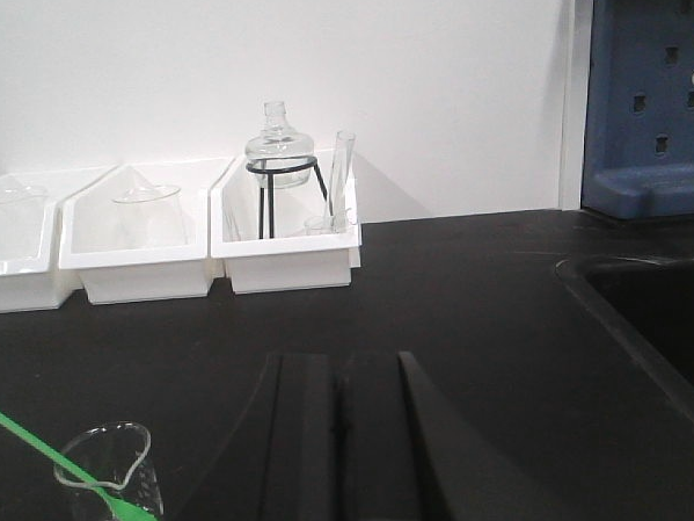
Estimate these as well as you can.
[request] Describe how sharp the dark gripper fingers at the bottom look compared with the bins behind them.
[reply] The gripper fingers look blurry, while the bins are sharper.
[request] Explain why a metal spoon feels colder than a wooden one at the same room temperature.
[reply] Metal conducts heat away from your hand faster than wood does.
[request] What's the camera's distance to the point at (282, 241) (mm)? Format: JSON
[reply] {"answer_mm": 572}
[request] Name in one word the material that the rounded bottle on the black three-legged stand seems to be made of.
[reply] Glass
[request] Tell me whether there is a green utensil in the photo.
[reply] Yes, at the lower left.
[request] At what distance from the camera does the point at (622, 339) appear (mm)? Format: JSON
[reply] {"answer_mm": 487}
